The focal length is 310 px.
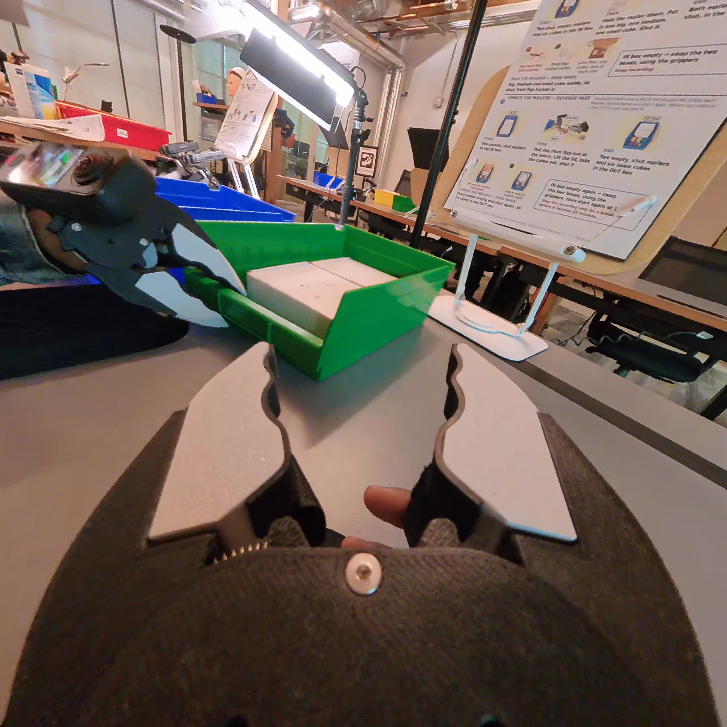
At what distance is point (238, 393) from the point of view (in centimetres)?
9.5

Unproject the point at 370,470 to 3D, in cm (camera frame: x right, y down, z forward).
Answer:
(0.5, 8.1, 23.0)

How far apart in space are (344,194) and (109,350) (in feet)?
2.854

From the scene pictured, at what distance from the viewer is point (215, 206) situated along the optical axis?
596mm

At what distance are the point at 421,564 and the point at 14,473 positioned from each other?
242mm

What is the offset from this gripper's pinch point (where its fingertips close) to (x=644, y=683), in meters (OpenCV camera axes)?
(0.039, 0.053, -0.102)

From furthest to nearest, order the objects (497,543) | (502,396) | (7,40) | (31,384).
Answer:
(7,40) > (31,384) > (502,396) > (497,543)

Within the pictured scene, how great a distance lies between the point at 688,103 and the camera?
337mm

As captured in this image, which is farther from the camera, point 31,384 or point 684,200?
point 684,200

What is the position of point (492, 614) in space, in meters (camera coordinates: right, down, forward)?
(0.019, 0.037, 0.045)

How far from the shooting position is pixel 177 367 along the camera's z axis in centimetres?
27.7

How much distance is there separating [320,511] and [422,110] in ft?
20.781

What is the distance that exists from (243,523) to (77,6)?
7.718 m

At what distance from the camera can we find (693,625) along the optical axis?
187 mm

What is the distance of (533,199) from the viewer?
43.9cm

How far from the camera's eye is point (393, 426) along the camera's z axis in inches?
10.92

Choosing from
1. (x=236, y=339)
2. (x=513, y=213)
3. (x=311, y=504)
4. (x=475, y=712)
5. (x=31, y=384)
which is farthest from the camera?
(x=513, y=213)

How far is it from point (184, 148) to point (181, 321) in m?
1.140

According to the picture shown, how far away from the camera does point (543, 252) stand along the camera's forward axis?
419 mm

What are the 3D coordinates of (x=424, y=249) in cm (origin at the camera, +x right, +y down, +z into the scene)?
(39.9, -75.0, 200.4)

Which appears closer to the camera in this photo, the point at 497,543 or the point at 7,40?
the point at 497,543

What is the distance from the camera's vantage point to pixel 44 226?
0.803 feet

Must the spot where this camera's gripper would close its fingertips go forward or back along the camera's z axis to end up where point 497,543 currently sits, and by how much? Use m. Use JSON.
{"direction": "back", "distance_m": 0.082}

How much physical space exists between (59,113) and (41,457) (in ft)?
7.037

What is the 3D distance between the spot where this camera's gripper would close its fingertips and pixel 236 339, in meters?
0.240

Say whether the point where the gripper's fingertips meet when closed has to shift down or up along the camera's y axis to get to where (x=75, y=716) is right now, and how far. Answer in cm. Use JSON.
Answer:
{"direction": "down", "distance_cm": 5.1}

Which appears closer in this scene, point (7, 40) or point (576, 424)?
point (576, 424)
